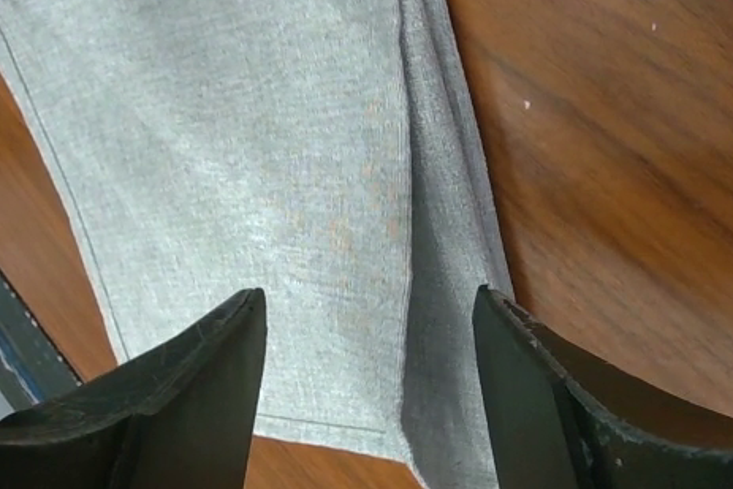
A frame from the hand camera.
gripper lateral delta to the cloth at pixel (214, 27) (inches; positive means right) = -2.2
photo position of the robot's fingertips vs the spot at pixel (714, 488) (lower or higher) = higher
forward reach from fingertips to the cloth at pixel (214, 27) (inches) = 4.6
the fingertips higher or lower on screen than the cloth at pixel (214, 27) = lower
